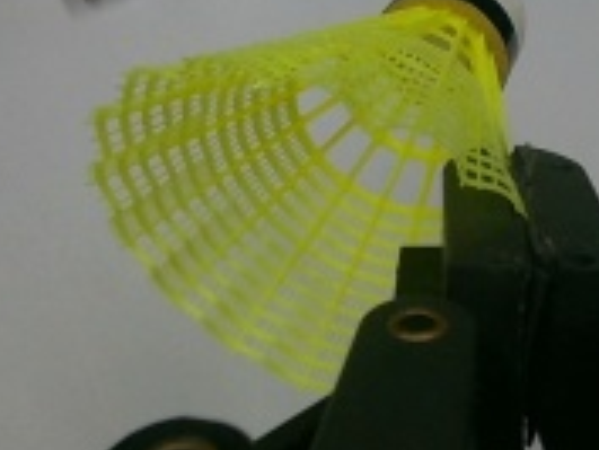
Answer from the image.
Which is the closer of the two, point <96, 35> or point <191, 377>?
Answer:
point <191, 377>
What's the camera's distance to point <411, 363>? Give it in cm. Leave out the unit.
Answer:
6.6
Please tell me the depth of point <38, 93> as seen from the camera. Give it in cm. Leave out the unit.
Answer:
27.2
